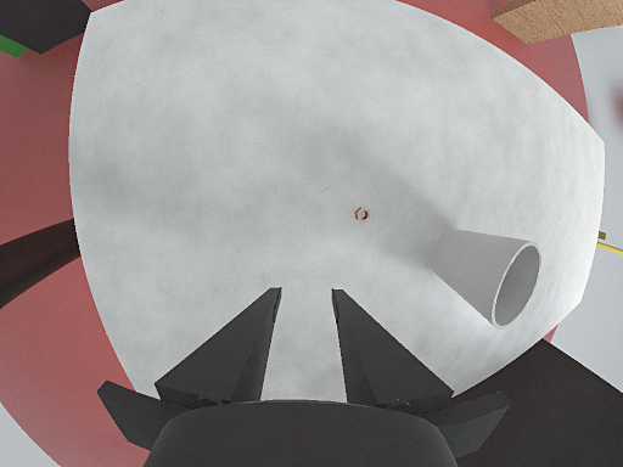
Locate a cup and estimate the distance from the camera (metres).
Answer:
[486,271], 0.137 metres

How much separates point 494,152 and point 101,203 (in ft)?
1.181

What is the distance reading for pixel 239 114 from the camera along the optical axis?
0.147m

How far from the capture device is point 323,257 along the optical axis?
0.601ft

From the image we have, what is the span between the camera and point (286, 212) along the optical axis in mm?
169

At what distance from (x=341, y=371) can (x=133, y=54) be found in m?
0.331

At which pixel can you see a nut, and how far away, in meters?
(366,214), 0.180 meters

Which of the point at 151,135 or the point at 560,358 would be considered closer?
the point at 151,135

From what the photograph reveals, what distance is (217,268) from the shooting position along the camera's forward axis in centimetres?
16.7

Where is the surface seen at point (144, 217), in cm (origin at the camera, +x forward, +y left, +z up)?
(14.7, 11.8, 1.2)

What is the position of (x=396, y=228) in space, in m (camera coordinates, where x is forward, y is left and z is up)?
(0.192, -0.068, 0.004)

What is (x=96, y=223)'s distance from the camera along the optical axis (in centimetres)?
13.7

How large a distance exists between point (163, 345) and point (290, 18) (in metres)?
0.282

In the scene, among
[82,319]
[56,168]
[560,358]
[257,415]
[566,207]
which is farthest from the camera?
[82,319]

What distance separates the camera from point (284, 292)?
7.21 inches

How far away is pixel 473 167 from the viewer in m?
0.198

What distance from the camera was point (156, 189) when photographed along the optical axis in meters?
0.145

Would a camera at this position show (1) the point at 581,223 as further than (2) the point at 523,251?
Yes

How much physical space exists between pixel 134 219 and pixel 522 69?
458 millimetres
